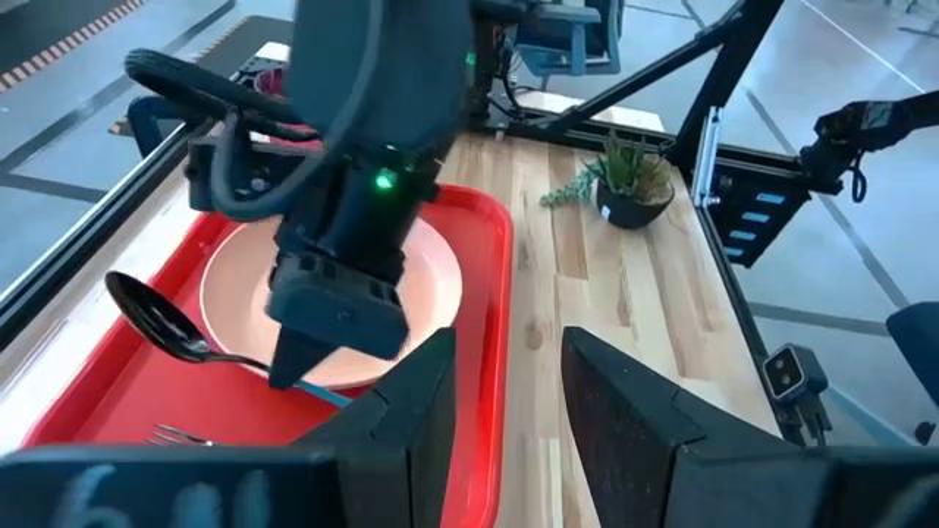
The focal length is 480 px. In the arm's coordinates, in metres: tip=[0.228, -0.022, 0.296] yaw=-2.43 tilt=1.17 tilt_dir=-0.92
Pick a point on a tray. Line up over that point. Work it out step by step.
Tray: pixel (135, 389)
Going straight down, the gripper lands: below the image
Gap right in the image ~ -0.260 m
Gap up in the image ~ 0.153 m
Image right, in the arm's axes = (cos(yaw), sin(yaw)) = (cos(-2.43), sin(-2.43)) = (-0.757, -0.653)
Image up, in the arm's axes = (-sin(yaw), cos(yaw)) = (0.653, -0.757)
Move = gap right * image right + gap up * image up = -0.260 * (-0.757, -0.653) + 0.153 * (0.653, -0.757) = (0.297, 0.054) m
Target = tip + move = (0.228, -0.022) + (0.297, 0.054) = (0.525, 0.032) m
Length of the move = sqrt(0.297**2 + 0.054**2) = 0.302 m
Lined up before moving (within 0.02 m)? 0.302 >= 0.02, so no
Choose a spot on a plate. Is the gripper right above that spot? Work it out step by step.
Plate: pixel (242, 329)
Going straight down, the gripper lands: below the image
Gap right in the image ~ -0.191 m
Gap up in the image ~ 0.218 m
Image right, in the arm's axes = (cos(yaw), sin(yaw)) = (cos(-2.43), sin(-2.43)) = (-0.757, -0.653)
Image up, in the arm's axes = (-sin(yaw), cos(yaw)) = (0.653, -0.757)
Move = gap right * image right + gap up * image up = -0.191 * (-0.757, -0.653) + 0.218 * (0.653, -0.757) = (0.287, -0.040) m
Target = tip + move = (0.228, -0.022) + (0.287, -0.040) = (0.515, -0.062) m
Length of the move = sqrt(0.287**2 + (-0.040)**2) = 0.290 m
Lined up (within 0.02 m)? 0.290 >= 0.02, so no
